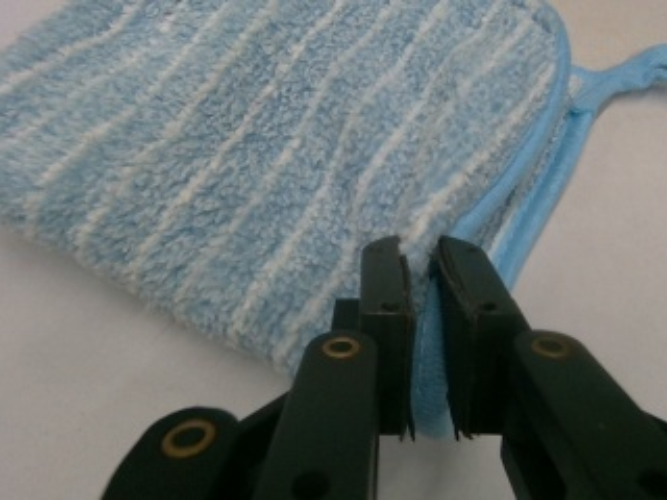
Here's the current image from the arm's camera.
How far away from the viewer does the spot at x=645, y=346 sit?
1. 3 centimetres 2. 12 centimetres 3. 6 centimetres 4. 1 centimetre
2
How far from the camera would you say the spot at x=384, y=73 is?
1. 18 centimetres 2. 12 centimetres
2
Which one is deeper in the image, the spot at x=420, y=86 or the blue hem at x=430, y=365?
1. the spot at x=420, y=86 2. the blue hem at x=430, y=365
1
